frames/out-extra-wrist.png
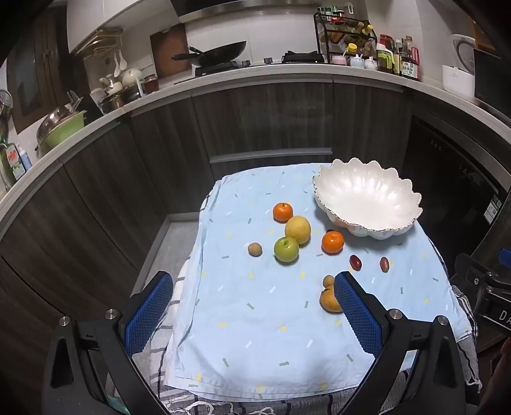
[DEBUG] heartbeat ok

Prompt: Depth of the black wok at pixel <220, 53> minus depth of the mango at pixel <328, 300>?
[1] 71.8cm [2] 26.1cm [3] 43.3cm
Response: [3]

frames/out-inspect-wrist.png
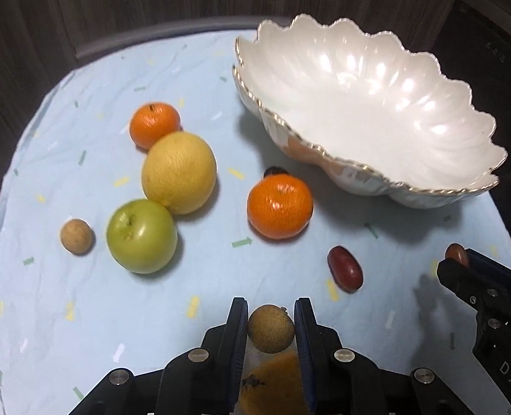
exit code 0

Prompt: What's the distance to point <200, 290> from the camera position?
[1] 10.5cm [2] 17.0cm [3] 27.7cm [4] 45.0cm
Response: [2]

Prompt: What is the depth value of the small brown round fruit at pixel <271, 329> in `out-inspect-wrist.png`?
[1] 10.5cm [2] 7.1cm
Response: [1]

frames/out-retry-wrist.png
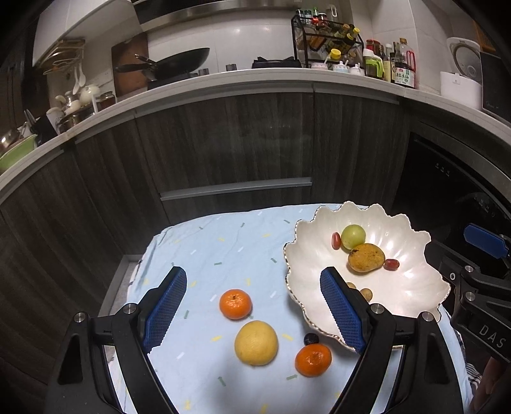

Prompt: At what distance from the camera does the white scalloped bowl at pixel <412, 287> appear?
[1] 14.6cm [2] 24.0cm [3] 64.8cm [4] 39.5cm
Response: [2]

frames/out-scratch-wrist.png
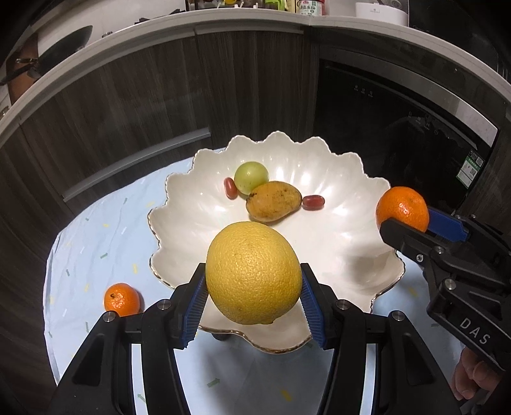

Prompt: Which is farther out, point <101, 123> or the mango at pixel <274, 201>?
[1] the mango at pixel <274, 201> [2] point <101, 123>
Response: [2]

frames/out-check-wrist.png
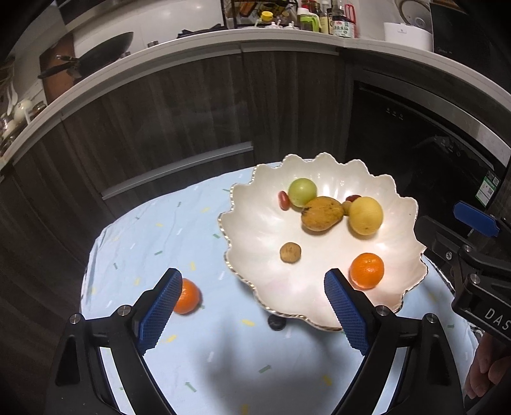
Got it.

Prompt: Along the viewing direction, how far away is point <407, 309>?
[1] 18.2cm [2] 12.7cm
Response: [1]

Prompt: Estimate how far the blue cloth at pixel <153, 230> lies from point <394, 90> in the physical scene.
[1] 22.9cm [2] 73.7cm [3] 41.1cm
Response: [2]

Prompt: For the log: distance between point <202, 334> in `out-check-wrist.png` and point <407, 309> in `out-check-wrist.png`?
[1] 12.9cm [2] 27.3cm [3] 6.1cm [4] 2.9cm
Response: [2]

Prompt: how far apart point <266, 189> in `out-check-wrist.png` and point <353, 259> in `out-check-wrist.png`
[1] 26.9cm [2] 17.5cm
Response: [2]

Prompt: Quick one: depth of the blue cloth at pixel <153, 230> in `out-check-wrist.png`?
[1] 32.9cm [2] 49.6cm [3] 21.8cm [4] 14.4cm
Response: [1]

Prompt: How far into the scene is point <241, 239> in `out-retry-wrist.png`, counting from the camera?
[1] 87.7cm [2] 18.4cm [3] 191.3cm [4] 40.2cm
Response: [4]

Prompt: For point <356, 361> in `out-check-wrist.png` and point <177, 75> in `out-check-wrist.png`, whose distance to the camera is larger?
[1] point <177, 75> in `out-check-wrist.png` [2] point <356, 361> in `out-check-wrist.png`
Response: [1]

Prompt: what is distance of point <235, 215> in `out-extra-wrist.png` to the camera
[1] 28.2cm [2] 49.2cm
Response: [2]

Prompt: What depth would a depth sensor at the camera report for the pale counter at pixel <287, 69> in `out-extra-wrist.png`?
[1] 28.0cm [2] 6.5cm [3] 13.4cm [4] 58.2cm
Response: [4]

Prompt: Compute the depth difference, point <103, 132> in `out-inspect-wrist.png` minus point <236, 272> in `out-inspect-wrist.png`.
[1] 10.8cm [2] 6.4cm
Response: [2]

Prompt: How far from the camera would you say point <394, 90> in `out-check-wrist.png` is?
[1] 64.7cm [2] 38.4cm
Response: [2]

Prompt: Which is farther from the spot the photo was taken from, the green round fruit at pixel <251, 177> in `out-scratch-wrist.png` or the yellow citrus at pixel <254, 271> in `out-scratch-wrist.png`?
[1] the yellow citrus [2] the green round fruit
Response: [2]

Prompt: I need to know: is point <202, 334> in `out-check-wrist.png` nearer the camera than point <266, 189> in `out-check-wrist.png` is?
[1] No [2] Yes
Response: [2]

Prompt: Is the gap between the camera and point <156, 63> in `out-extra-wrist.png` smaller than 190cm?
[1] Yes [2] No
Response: [1]

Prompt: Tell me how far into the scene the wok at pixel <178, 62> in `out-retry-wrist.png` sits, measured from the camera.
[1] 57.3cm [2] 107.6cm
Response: [1]

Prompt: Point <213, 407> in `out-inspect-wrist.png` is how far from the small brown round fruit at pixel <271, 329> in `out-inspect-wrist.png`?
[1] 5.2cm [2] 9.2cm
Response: [1]

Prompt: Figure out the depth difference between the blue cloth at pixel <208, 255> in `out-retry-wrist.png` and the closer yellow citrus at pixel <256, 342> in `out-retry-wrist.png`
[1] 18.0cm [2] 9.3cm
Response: [1]

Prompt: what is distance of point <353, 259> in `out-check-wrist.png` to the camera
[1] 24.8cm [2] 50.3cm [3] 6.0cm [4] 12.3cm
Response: [1]

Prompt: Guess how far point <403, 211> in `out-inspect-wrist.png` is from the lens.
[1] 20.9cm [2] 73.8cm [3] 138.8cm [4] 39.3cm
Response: [1]

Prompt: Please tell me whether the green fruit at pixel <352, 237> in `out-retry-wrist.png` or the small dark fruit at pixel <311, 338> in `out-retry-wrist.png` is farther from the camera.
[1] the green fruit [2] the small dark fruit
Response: [1]

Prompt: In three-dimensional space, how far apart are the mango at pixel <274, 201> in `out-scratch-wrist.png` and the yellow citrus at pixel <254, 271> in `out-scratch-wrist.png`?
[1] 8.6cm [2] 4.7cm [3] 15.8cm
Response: [3]

